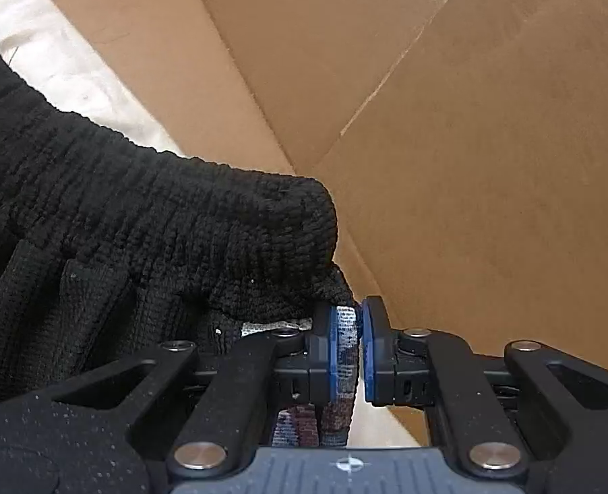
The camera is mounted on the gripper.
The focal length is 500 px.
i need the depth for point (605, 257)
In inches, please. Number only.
6.2
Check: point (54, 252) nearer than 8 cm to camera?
Nope
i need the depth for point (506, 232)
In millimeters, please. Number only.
192
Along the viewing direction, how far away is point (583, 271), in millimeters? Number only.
167
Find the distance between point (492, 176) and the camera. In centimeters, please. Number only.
19.1
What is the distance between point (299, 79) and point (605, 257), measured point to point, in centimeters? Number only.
18.9
